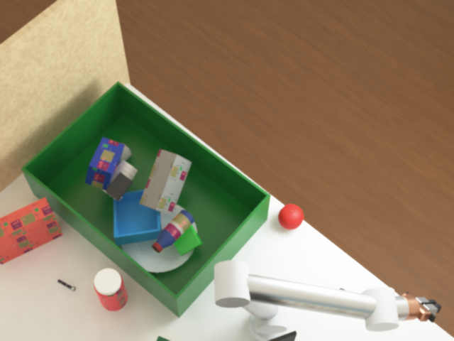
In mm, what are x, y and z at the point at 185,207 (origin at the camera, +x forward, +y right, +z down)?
(2250, -127, 114)

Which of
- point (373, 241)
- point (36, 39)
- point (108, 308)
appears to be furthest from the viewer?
point (373, 241)

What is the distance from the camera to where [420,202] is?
296.7cm

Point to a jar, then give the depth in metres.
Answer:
(111, 289), 1.969 metres

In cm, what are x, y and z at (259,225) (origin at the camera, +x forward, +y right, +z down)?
(219.8, 9.6, 16.4)

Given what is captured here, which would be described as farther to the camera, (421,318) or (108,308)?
(108,308)

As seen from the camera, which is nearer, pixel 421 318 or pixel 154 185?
pixel 421 318

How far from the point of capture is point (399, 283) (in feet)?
9.21

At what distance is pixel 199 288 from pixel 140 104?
1.945 feet

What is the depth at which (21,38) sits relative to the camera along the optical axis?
6.208ft

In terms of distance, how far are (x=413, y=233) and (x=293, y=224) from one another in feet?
3.00

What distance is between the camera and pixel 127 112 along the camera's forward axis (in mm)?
2380

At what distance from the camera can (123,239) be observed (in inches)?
82.74

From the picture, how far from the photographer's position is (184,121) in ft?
10.27

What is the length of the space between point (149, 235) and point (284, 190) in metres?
1.00

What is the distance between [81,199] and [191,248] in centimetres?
38.9

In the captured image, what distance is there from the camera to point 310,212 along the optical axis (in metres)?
2.94

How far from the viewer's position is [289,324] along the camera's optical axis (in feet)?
6.85
